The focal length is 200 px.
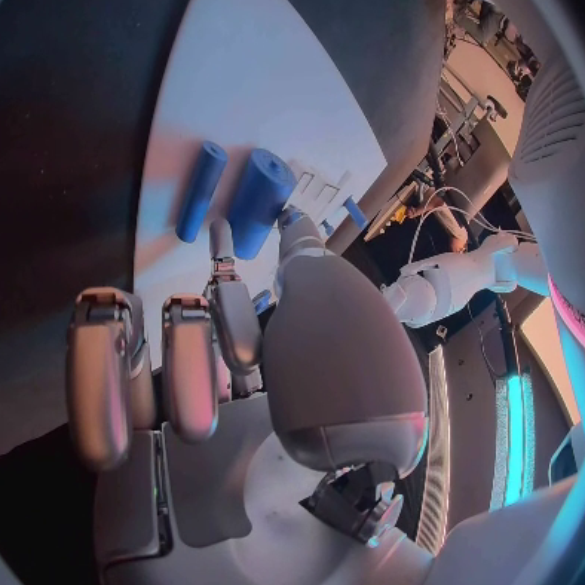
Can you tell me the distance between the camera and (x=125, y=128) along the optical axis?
0.167 feet

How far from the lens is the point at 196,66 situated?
0.172ft

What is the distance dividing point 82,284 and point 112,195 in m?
0.059

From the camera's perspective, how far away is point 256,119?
0.093 metres

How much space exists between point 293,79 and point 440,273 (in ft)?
1.490

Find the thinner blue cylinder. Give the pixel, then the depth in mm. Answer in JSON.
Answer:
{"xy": [201, 190], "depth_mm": 87}

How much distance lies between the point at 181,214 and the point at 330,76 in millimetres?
117

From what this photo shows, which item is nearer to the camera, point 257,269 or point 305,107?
point 305,107

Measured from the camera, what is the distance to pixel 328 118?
130 mm

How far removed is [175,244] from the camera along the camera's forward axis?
120 mm

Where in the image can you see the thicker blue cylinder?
[256,202]

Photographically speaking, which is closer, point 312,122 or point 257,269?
point 312,122

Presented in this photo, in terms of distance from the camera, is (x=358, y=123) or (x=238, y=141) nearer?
(x=238, y=141)

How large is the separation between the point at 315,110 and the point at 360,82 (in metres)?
0.050

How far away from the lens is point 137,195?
0.252 feet

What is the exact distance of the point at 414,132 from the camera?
0.308 metres

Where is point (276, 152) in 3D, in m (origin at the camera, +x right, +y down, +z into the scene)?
(-0.009, -0.076, 0.123)

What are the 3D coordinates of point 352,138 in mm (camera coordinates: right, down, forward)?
(64, -121, 174)

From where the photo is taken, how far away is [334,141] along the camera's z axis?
6.24 inches
